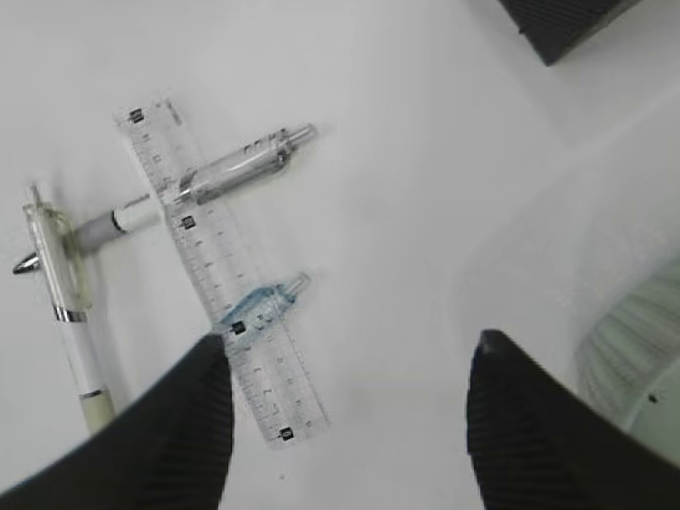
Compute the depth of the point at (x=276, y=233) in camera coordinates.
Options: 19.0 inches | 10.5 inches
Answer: 10.5 inches
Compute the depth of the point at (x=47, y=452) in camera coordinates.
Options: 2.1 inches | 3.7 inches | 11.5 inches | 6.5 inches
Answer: 11.5 inches
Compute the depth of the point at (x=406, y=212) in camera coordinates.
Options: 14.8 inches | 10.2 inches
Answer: 10.2 inches
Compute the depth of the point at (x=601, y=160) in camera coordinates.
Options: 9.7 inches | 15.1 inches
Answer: 9.7 inches
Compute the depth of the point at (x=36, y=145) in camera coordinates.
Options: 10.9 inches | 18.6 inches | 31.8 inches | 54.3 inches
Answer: 10.9 inches
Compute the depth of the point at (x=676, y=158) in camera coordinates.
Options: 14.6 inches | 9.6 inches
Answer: 9.6 inches
